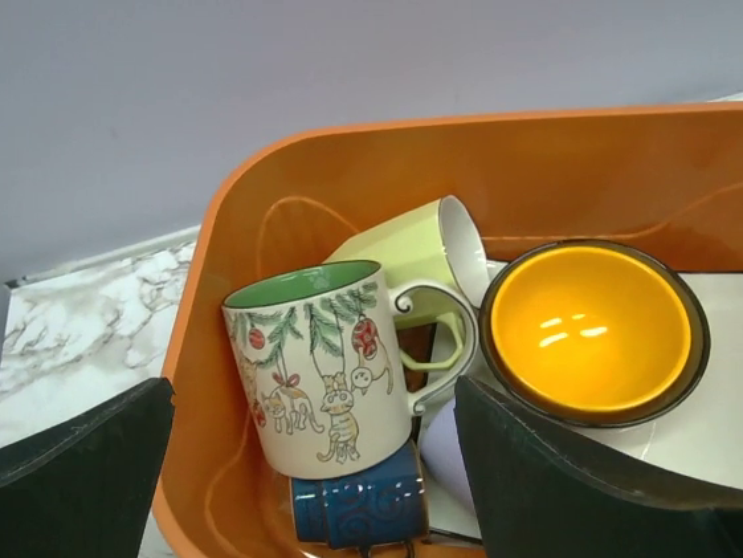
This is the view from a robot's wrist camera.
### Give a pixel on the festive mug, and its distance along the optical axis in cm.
<319, 363>, 28.8 centimetres

